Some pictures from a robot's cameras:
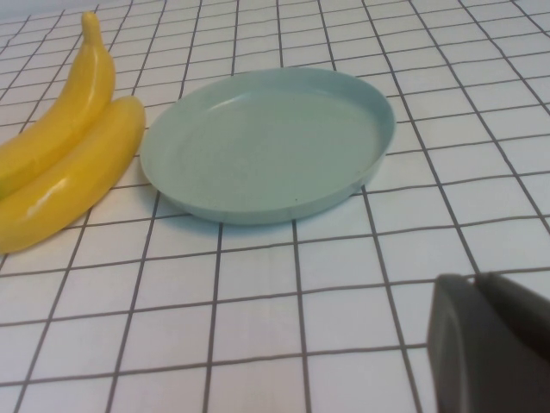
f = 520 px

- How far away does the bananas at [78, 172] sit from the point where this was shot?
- approximately 35.4 cm
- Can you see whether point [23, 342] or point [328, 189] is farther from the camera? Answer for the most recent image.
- point [328, 189]
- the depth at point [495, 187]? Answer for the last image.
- approximately 33.9 cm
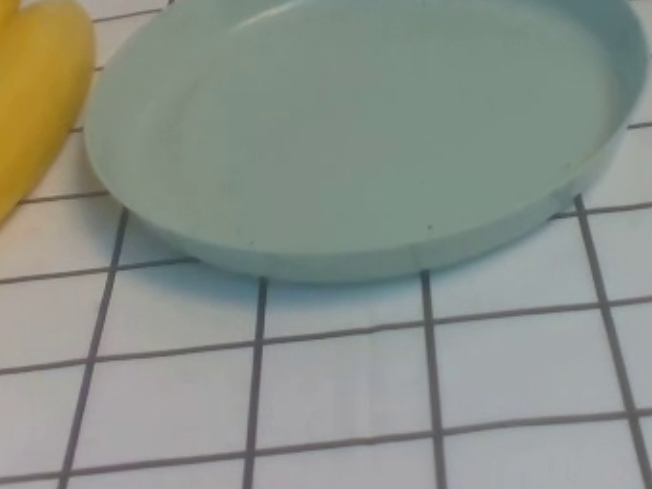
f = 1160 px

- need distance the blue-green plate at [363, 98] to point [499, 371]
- approximately 13.9 cm
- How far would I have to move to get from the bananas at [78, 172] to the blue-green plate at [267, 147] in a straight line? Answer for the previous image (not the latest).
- approximately 13.7 cm
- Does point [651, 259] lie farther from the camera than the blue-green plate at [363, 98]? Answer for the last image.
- no
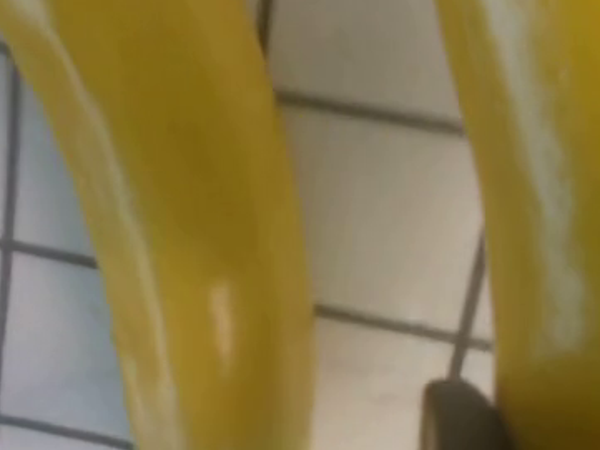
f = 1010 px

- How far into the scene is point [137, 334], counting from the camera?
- approximately 17.8 cm
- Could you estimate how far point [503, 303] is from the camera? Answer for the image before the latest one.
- approximately 32.3 cm
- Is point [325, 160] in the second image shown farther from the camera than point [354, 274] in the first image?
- yes
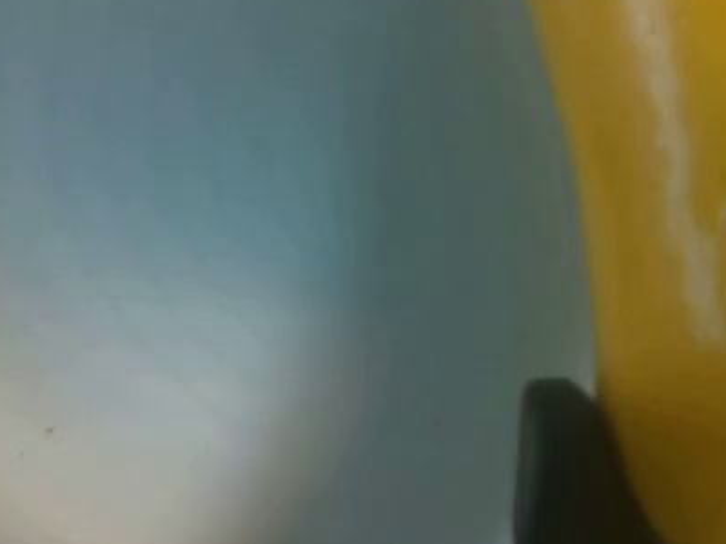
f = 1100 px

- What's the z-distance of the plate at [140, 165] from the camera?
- approximately 15.9 cm
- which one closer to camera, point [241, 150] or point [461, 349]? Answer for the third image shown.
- point [241, 150]
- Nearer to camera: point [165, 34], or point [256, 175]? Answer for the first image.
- point [256, 175]
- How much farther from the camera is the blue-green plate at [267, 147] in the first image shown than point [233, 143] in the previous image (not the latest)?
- 23.3 cm
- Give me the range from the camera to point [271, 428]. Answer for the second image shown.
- approximately 30.2 cm
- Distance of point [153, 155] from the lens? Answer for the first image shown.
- approximately 39.7 cm
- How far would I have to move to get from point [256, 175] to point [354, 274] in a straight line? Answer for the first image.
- approximately 11.6 cm
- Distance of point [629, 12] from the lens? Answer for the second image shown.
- approximately 39.4 cm
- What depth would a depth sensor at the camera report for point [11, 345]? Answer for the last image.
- approximately 16.4 cm
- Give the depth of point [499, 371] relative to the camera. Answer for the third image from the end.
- approximately 30.4 cm
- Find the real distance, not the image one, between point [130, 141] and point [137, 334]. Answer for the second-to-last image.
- approximately 3.6 cm
